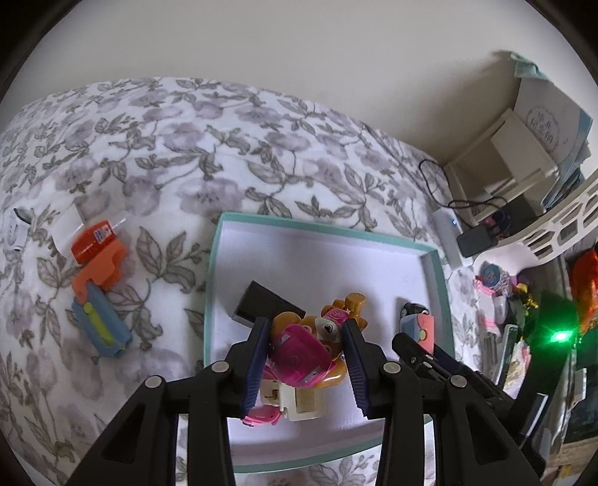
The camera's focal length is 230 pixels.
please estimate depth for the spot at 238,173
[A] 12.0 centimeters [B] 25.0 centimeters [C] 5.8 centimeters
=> [B]
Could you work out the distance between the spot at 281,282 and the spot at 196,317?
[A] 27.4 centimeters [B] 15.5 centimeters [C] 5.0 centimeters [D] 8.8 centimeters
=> [D]
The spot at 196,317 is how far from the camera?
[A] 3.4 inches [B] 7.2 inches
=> [B]
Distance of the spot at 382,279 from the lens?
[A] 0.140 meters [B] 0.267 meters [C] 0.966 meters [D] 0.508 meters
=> [B]
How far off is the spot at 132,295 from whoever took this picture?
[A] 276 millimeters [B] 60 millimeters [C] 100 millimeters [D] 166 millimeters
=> [D]
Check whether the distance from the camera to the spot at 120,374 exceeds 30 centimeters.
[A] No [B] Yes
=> [A]
